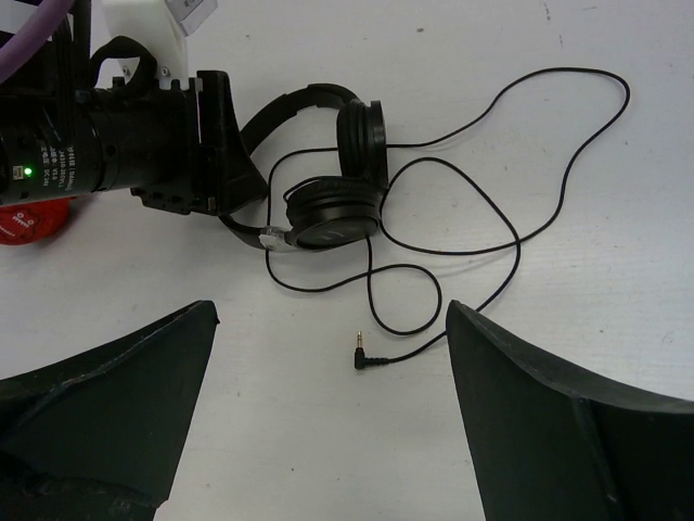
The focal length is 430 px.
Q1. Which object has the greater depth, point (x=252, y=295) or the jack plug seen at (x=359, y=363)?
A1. point (x=252, y=295)

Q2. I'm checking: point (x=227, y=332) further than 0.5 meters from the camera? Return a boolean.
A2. false

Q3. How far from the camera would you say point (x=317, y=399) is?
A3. 0.303 meters

